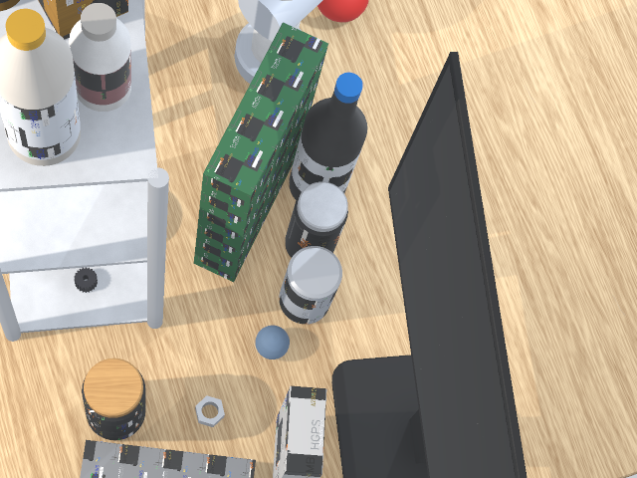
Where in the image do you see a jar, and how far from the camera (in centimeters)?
(317, 218), 162.3 centimeters

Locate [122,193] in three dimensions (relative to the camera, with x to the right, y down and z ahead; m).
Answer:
(-0.215, -0.050, 1.498)

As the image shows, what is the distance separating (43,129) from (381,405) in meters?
0.685

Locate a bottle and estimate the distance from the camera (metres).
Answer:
[38,91], 1.104 metres

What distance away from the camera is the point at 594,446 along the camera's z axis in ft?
5.654

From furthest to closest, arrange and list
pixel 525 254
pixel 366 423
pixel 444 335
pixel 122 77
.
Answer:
pixel 525 254, pixel 366 423, pixel 444 335, pixel 122 77

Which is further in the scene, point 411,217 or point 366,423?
point 366,423

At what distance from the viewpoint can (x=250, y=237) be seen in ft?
5.489

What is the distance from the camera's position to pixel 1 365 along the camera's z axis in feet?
5.470

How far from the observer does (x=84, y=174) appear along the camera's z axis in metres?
1.245

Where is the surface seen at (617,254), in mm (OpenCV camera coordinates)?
(398, 21, 1814)

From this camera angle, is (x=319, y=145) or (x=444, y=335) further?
(x=319, y=145)

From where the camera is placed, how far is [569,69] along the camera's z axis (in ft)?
6.225

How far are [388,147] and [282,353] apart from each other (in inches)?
12.95

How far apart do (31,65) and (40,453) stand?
27.10 inches

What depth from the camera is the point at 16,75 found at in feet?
3.585

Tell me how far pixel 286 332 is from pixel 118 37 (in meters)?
0.609

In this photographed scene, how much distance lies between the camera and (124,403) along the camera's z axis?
5.022 ft

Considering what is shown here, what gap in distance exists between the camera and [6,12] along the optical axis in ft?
4.230
